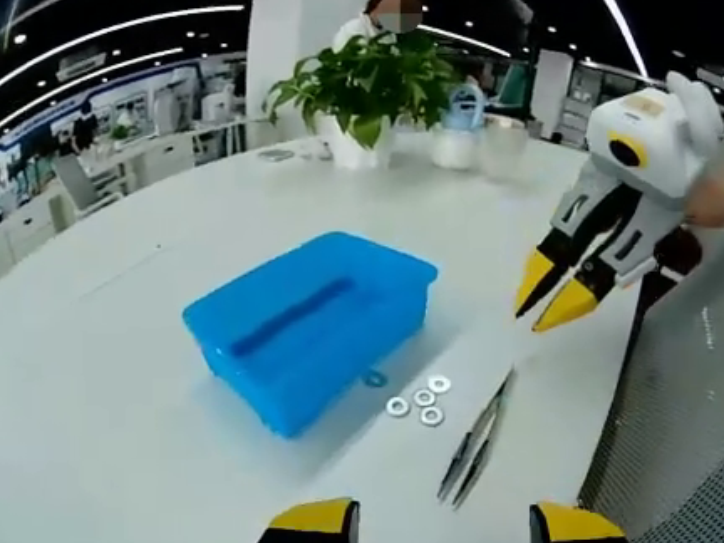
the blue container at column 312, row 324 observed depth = 30 centimeters
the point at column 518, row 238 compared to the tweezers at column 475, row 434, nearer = the tweezers at column 475, row 434
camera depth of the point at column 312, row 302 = 33 centimeters
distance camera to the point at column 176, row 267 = 43 centimeters
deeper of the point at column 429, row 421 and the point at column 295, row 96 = the point at column 295, row 96
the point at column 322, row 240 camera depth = 33 centimeters
